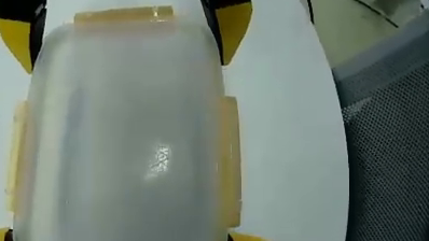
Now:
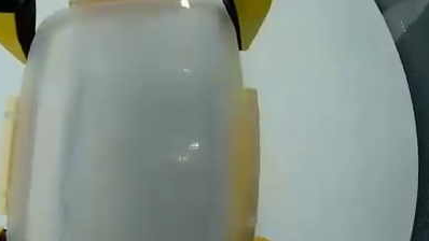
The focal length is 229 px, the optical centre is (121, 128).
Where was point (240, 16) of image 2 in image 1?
on the gripper
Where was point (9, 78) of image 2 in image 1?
out of view
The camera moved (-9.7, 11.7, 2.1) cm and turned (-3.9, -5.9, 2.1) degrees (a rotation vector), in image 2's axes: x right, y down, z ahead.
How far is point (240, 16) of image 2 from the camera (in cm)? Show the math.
Match in image 1: it moves with the camera, so can't triangulate
Estimated depth ≈ 7.6 cm
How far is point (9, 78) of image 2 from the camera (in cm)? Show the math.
Match in image 1: out of view, so can't triangulate
Estimated depth ≈ 21.0 cm
